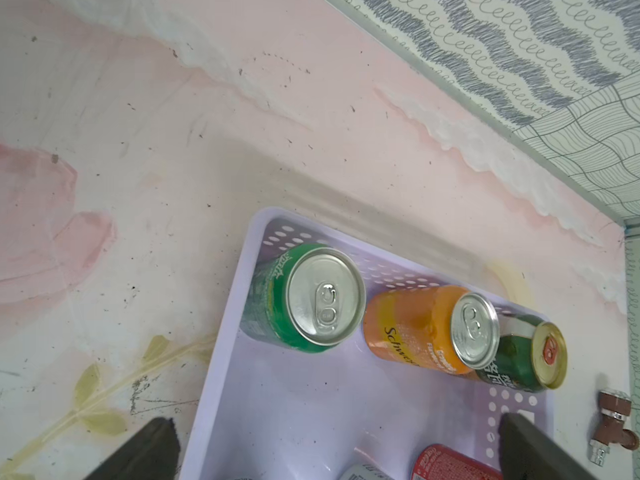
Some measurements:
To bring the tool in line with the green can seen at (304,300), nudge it left.
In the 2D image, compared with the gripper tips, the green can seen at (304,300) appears higher.
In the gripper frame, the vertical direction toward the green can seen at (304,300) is down.
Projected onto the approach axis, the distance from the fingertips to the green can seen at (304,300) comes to 10 centimetres.
